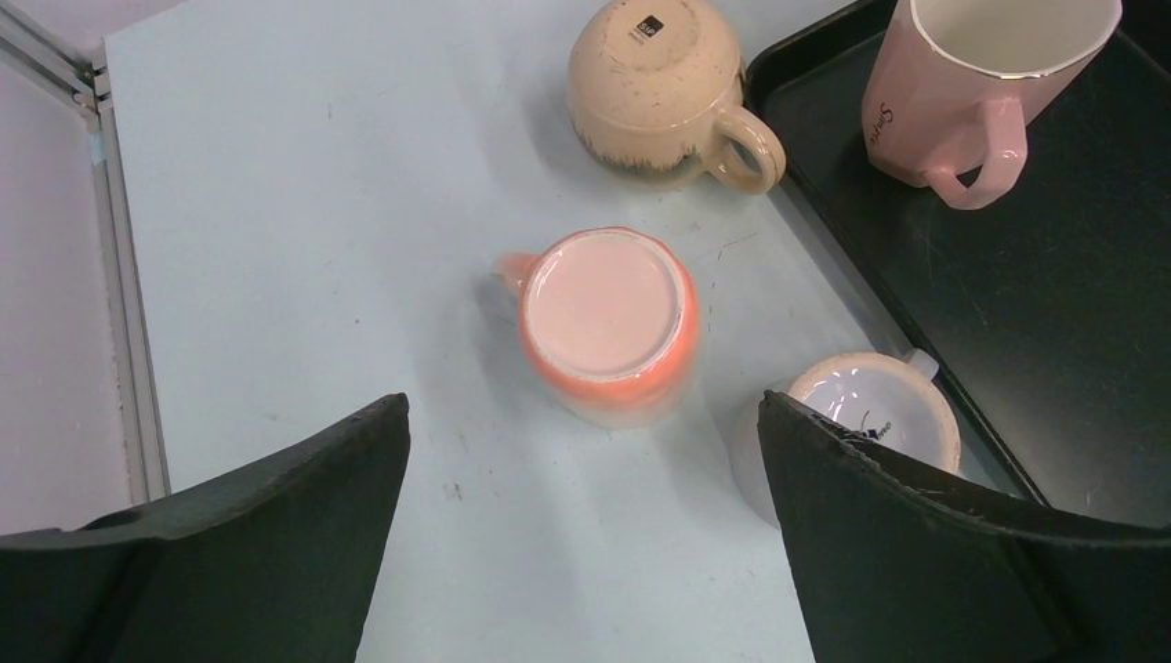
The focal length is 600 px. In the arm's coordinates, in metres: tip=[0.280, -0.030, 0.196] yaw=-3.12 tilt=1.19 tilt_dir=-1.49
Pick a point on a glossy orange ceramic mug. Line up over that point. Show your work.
Glossy orange ceramic mug: pixel (608, 318)
Going straight down, the gripper lands at: (642, 473)
Offset right in the picture ≈ -0.006 m
Offset up in the picture ≈ 0.059 m
Picture right, in the arm's axes = (cos(yaw), sin(yaw)) = (cos(-3.12), sin(-3.12)) = (-1.000, -0.022)
Picture up, in the arm's axes = (-sin(yaw), cos(yaw)) = (0.022, -1.000)
Move = offset right × picture right + offset up × picture up = -0.006 × (-1.000, -0.022) + 0.059 × (0.022, -1.000) = (0.007, -0.059) m
New position = tip + move = (0.280, -0.030) + (0.007, -0.059) = (0.287, -0.089) m
Distance to move = √(0.007² + (-0.059)²) = 0.059 m
Lined up before the move (within 0.02 m)? 0.059 ≥ 0.02, so no
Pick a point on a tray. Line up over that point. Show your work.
Tray: pixel (1022, 286)
Going straight down, the gripper lands at: (642, 473)
Offset right in the picture ≈ 0.212 m
Offset up in the picture ≈ 0.095 m
Picture right, in the arm's axes = (cos(yaw), sin(yaw)) = (cos(-3.12), sin(-3.12)) = (-1.000, -0.022)
Picture up, in the arm's axes = (-sin(yaw), cos(yaw)) = (0.022, -1.000)
Move = offset right × picture right + offset up × picture up = 0.212 × (-1.000, -0.022) + 0.095 × (0.022, -1.000) = (-0.210, -0.100) m
New position = tip + move = (0.280, -0.030) + (-0.210, -0.100) = (0.070, -0.130) m
Distance to move = √((-0.210)² + (-0.100)²) = 0.233 m
Lined up before the move (within 0.02 m)? 0.233 ≥ 0.02, so no
